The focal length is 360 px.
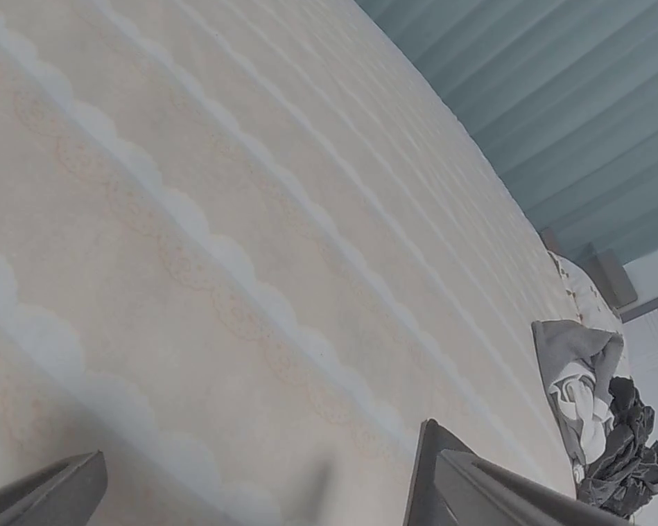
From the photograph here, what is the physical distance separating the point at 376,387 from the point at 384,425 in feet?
0.066

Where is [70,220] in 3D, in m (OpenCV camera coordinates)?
(-0.088, -0.016, 0.103)

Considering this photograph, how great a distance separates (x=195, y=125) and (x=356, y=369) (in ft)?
0.487

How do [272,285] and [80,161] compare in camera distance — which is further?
[272,285]

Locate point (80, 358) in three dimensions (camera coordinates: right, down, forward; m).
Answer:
(-0.072, 0.028, 0.087)

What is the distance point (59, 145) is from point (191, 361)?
98 millimetres

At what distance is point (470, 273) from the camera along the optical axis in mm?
382

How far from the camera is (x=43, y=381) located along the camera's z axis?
76 mm

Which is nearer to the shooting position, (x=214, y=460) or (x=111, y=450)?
(x=111, y=450)

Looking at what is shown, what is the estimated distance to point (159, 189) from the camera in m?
0.137

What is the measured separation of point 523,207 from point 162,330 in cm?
166.4

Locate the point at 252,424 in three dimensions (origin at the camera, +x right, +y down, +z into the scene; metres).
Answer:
(-0.026, 0.058, 0.120)

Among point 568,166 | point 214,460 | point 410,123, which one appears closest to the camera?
point 214,460

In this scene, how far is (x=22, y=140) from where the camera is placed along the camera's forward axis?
100 millimetres

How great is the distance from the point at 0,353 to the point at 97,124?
10.3 cm

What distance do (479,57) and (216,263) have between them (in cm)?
143.5

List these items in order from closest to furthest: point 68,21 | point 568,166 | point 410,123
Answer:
point 68,21 → point 410,123 → point 568,166

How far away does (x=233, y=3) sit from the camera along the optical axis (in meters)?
0.288

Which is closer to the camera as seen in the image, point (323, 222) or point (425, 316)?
point (323, 222)

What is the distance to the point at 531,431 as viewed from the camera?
334 mm

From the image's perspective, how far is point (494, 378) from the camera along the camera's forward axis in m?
0.306

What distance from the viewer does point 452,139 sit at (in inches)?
29.42

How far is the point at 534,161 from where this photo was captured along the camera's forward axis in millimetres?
1366
